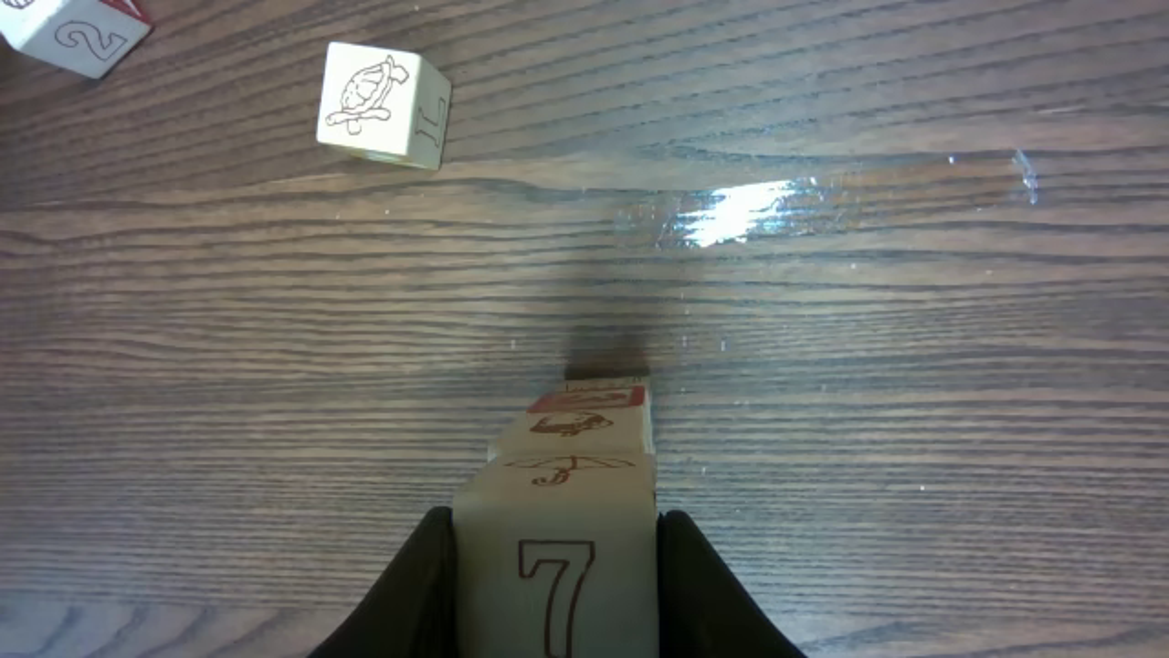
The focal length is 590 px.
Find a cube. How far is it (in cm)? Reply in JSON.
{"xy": [384, 92], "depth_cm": 17.8}
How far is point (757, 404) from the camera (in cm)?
20.0
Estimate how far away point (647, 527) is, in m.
0.079
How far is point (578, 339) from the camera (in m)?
0.206
